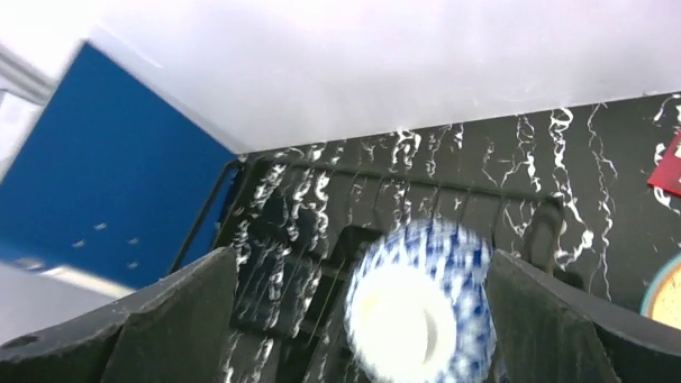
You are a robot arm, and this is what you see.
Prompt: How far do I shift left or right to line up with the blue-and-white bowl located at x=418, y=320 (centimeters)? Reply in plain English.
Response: The TCP must translate sideways to align with the blue-and-white bowl located at x=418, y=320, by 3.2cm right.

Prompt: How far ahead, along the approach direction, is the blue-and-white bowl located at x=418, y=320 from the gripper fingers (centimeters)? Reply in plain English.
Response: Measured along the approach axis, the fingertips are short of the blue-and-white bowl located at x=418, y=320 by 2.1cm.

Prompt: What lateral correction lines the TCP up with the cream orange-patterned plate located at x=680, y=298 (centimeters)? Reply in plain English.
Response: Compared with the fingertips, the cream orange-patterned plate located at x=680, y=298 sits off to the side by 29.3cm right.

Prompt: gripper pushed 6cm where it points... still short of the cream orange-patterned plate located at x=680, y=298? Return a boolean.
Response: True

